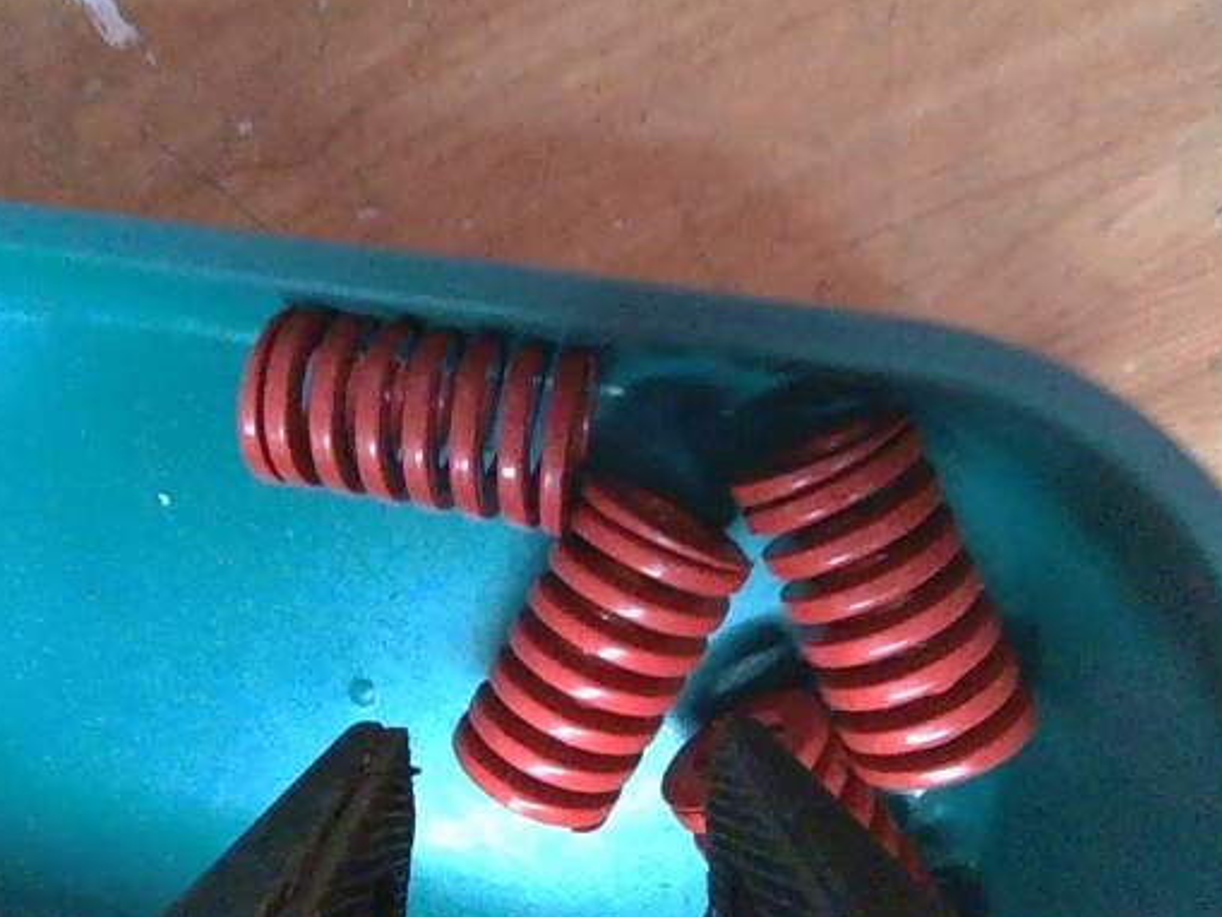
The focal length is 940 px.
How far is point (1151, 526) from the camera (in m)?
0.100
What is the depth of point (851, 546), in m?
0.131
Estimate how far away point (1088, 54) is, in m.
0.145
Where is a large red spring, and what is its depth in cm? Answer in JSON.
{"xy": [627, 598], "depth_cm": 13.8}
